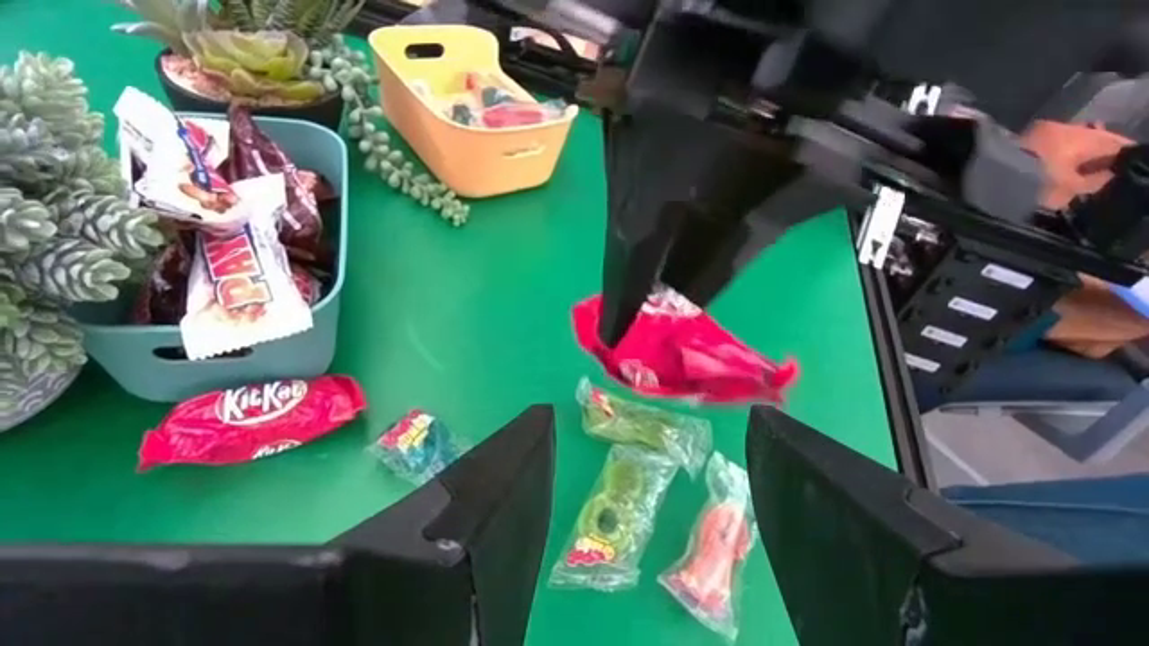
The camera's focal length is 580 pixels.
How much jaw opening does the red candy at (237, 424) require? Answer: The red candy at (237, 424): about 3.1cm.
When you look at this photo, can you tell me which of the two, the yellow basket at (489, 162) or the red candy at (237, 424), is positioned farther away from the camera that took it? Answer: Looks like the yellow basket.
